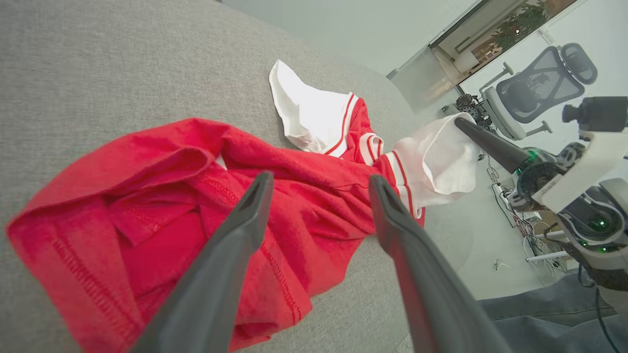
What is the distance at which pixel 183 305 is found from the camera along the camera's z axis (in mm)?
55

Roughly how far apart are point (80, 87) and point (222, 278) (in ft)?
0.56

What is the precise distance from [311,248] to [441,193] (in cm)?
15.9

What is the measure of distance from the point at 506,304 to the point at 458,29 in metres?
3.94

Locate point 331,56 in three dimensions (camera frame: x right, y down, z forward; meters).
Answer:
(0.034, -0.211, 0.445)

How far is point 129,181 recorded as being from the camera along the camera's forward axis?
0.378 ft

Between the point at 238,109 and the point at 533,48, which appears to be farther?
the point at 533,48

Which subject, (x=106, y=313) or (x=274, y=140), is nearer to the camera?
(x=106, y=313)

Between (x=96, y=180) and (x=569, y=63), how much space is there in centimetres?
263.4

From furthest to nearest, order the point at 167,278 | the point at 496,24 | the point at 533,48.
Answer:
the point at 496,24 > the point at 533,48 > the point at 167,278

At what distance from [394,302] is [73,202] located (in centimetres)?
28.0

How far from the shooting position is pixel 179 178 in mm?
128

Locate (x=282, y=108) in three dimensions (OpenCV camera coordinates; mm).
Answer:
(-31, -63, 247)

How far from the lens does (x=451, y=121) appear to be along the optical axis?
0.835ft

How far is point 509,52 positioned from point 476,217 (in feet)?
8.26

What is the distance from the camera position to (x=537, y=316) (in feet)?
1.82

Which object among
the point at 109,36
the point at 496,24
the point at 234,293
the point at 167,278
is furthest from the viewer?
the point at 496,24

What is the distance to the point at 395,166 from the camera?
0.26 metres

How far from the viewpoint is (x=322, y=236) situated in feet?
0.66

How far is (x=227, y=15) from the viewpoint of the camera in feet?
0.95

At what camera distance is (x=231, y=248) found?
70mm

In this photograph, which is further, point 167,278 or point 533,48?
point 533,48

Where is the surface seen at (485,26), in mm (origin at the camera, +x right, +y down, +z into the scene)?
(2478, -2051, 3327)
